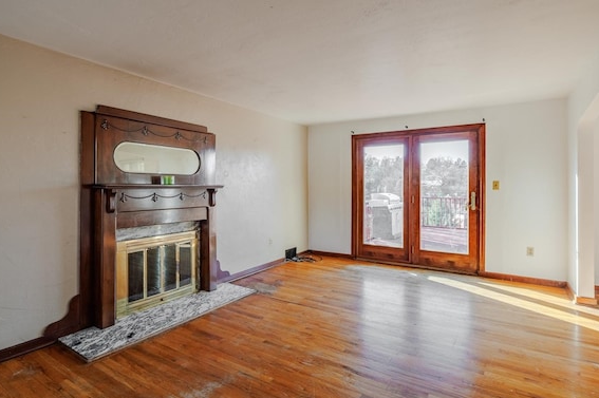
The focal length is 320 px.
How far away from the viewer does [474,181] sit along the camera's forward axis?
475cm

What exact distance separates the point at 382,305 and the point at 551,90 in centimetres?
322

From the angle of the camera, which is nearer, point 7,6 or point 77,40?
point 7,6

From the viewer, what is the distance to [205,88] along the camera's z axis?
3.65 m

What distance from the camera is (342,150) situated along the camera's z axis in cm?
579

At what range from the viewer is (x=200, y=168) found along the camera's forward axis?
12.7 ft

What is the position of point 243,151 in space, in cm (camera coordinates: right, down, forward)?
(-82, -69, 460)

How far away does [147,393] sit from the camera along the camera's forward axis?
2.03 m

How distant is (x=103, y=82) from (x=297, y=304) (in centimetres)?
297

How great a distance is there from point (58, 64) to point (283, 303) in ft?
10.2

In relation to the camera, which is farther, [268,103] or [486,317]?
[268,103]

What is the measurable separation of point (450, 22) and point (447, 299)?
292 cm

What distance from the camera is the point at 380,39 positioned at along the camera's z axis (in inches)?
96.8

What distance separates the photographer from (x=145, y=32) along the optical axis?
7.51ft

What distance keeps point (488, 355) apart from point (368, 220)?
129 inches

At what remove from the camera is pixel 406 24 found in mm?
2235

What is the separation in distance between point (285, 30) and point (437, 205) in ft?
12.4

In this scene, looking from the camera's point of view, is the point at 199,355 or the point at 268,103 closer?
the point at 199,355

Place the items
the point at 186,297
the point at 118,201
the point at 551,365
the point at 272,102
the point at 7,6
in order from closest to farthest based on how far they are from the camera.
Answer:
1. the point at 7,6
2. the point at 551,365
3. the point at 118,201
4. the point at 186,297
5. the point at 272,102

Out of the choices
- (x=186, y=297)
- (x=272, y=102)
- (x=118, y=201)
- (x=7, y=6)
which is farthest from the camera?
(x=272, y=102)

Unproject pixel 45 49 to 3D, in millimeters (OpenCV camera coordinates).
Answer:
(-2079, -1230, 2524)

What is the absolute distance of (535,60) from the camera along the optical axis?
2.93 m

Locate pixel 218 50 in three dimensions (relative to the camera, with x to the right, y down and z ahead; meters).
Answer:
(-0.68, -1.25, 2.63)
